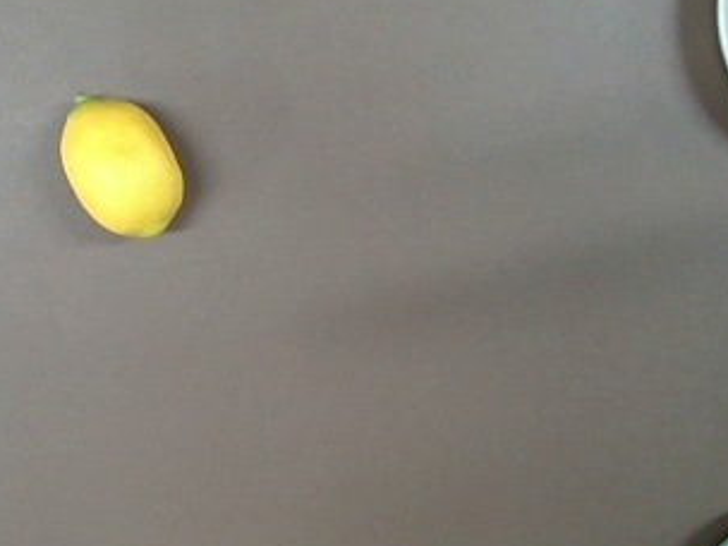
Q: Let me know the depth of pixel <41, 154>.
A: 558 millimetres
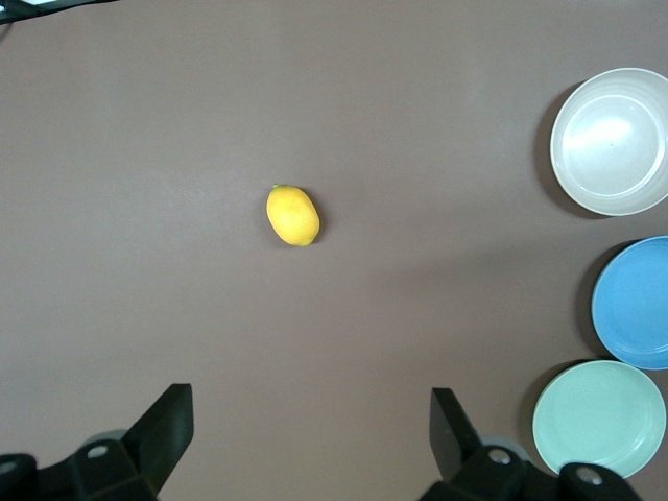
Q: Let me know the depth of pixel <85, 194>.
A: 585 millimetres
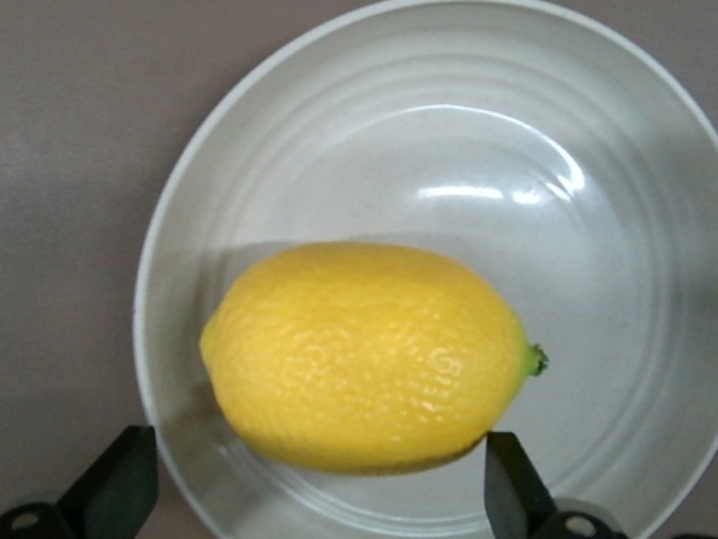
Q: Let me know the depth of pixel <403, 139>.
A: 178 millimetres
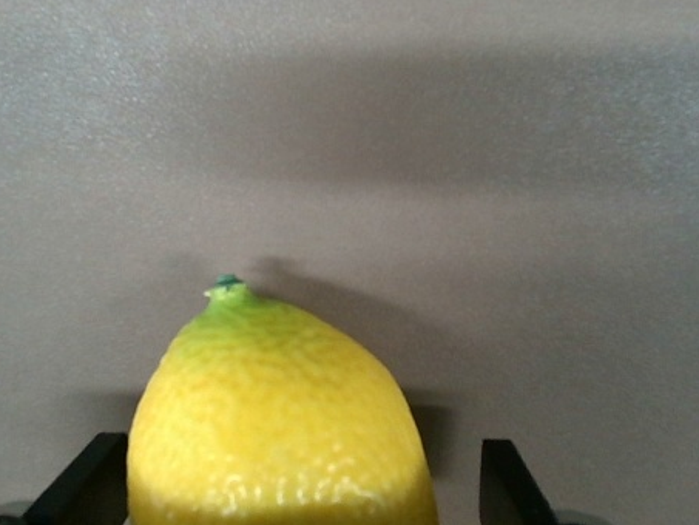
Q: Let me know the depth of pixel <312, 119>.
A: 140 millimetres
